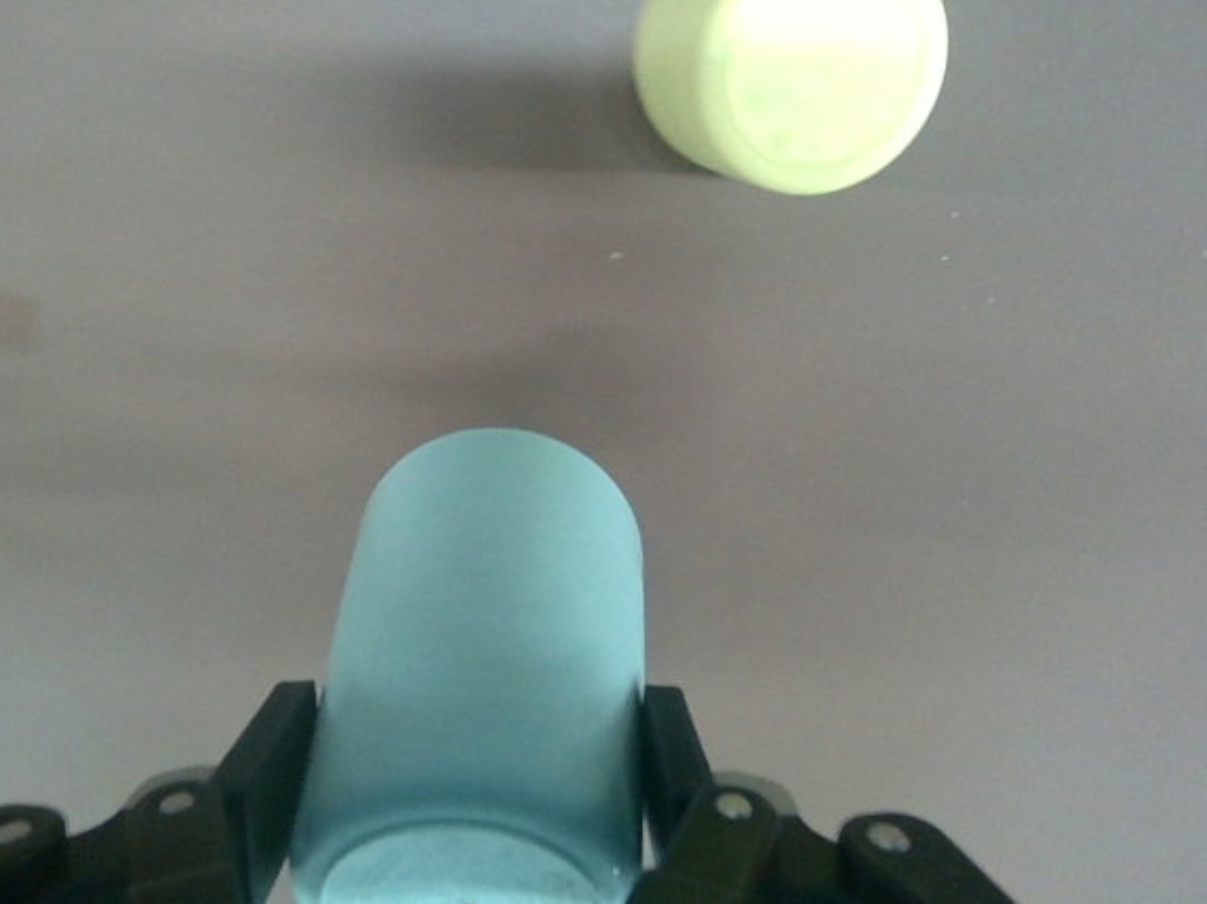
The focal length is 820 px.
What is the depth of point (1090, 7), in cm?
24.5
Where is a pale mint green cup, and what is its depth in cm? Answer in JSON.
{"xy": [475, 782], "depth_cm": 11.4}
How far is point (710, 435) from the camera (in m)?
0.317
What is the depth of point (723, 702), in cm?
38.3
